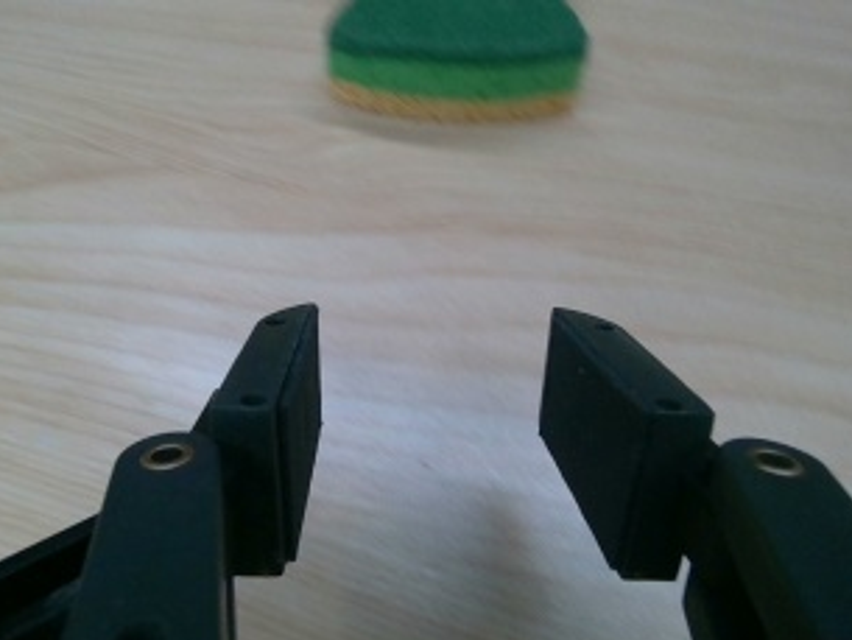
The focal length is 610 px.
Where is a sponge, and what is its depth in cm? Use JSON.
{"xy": [431, 60], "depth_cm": 17.4}
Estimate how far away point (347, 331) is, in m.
0.15
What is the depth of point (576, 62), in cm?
17.6
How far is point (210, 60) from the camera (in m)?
0.21
